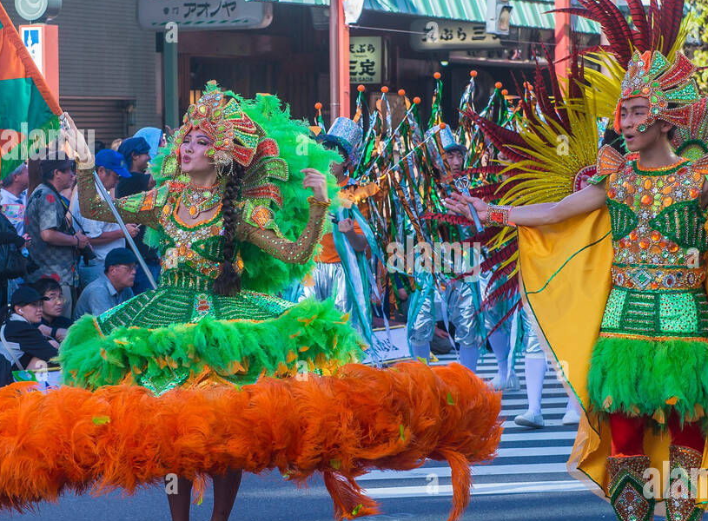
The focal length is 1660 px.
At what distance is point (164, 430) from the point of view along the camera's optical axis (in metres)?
5.87

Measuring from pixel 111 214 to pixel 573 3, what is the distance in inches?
783

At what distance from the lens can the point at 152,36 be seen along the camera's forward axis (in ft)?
69.4

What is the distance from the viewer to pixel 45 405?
19.8 feet

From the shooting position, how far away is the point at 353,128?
11914mm

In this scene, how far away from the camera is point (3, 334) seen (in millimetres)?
10491

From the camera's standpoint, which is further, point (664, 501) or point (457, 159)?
point (457, 159)

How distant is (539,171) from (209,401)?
194cm

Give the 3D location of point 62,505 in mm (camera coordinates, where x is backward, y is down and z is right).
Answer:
(-8035, 1180, -1401)

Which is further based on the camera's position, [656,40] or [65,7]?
[65,7]

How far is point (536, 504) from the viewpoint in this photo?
7.98 metres

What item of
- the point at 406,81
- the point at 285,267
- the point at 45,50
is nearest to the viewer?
the point at 285,267

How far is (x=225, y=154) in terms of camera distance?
6641 mm

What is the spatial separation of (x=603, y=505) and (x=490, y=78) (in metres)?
20.0

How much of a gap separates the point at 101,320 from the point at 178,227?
1.59 ft

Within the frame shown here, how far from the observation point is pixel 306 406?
6.01m

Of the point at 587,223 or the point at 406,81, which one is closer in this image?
the point at 587,223

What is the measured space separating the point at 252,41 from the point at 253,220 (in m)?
16.0

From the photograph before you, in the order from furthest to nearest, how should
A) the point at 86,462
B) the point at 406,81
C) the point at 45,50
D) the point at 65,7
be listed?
1. the point at 406,81
2. the point at 65,7
3. the point at 45,50
4. the point at 86,462

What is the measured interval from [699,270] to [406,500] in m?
2.43

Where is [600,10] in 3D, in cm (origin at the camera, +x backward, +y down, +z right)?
(-689, -104, 102)

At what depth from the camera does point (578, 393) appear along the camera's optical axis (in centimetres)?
642

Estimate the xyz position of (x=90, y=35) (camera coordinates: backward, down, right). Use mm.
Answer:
(-20244, -2710, -3162)
